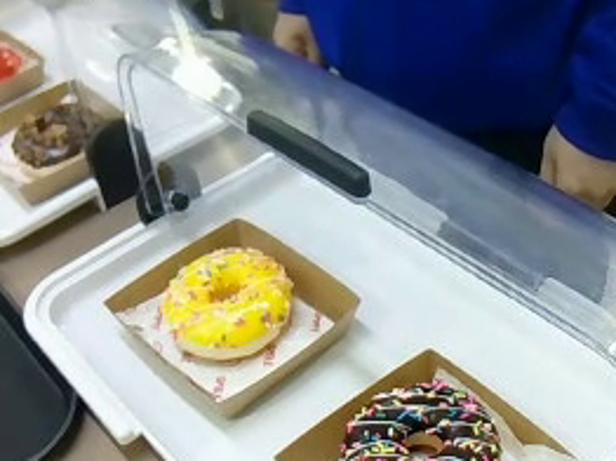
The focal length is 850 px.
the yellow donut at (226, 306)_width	9 centimeters
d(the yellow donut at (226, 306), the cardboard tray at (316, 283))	7 centimeters
